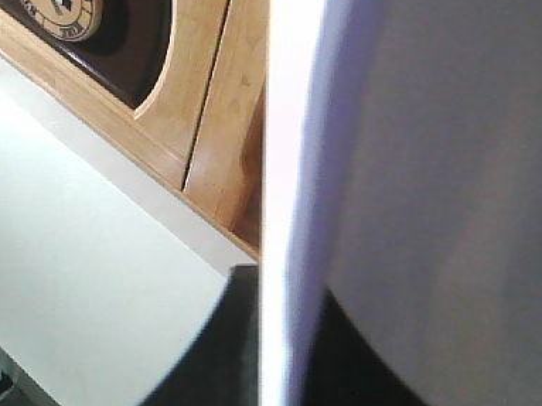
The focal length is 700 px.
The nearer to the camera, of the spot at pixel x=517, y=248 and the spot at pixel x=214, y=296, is the spot at pixel x=517, y=248.
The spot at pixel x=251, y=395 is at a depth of 8.1 cm.
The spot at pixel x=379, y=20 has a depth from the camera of 31.3 cm.
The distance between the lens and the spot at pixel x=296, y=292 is 10.7 cm.
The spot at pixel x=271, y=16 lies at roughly 67.7 cm from the camera.
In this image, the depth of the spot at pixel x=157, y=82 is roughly 86.6 cm.
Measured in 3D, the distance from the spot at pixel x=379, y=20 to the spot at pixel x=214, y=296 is 81.5 cm.
